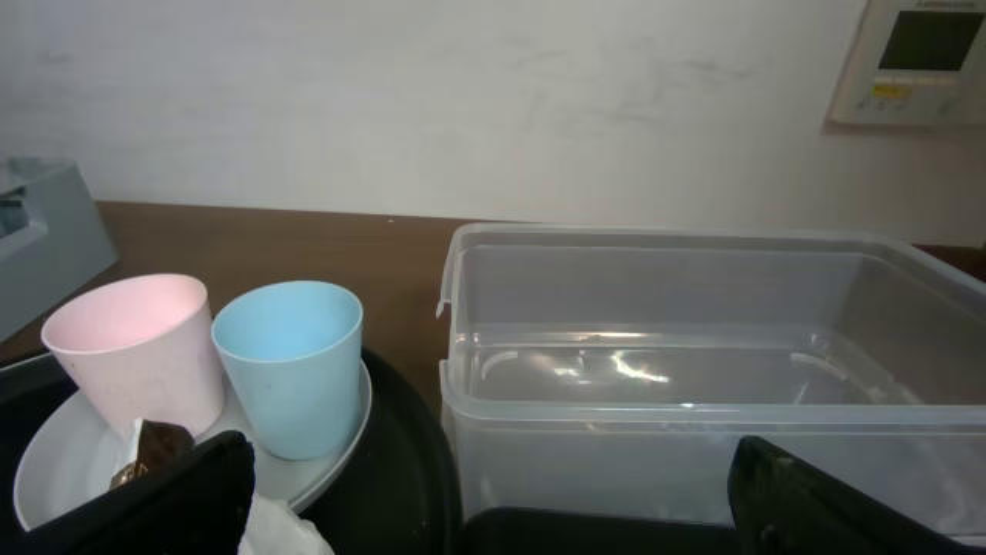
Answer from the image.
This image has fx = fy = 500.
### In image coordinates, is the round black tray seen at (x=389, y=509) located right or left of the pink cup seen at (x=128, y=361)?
Right.

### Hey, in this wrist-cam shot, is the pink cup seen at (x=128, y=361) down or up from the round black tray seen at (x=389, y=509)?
Up.

